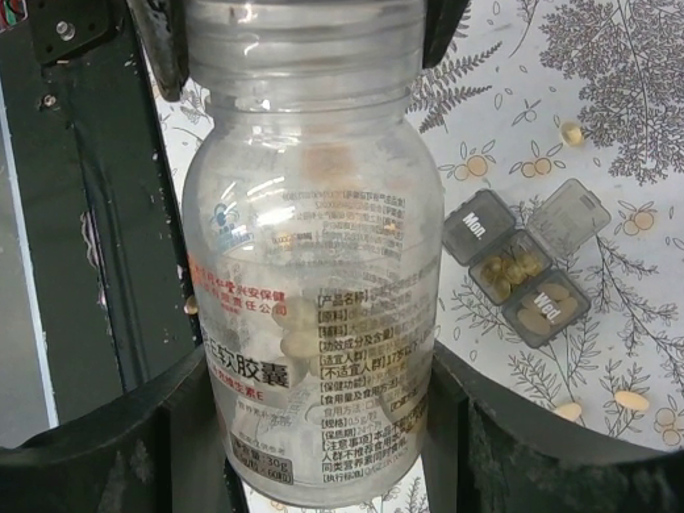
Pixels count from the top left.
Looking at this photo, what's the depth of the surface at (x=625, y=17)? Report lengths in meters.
Approx. 0.305 meters.
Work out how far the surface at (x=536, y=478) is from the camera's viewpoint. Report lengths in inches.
Approx. 2.4 inches.
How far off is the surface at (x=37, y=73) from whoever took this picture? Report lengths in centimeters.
Approx. 40.6 centimeters.
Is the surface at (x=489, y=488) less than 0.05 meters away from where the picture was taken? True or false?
False.
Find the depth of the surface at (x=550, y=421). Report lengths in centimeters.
Approx. 8.4 centimeters.
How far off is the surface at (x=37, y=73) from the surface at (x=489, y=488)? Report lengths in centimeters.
Approx. 45.9 centimeters.
